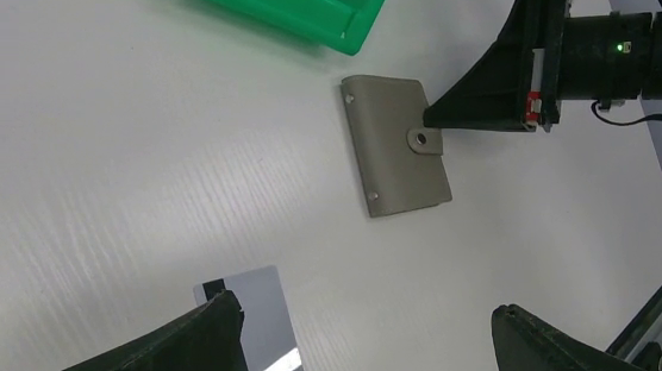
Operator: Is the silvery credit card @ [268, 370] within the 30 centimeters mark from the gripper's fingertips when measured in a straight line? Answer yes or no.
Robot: Yes
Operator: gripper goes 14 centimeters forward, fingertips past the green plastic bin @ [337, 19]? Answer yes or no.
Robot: No
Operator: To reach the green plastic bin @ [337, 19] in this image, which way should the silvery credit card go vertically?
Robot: Up
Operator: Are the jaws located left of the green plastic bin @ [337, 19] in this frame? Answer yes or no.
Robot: No
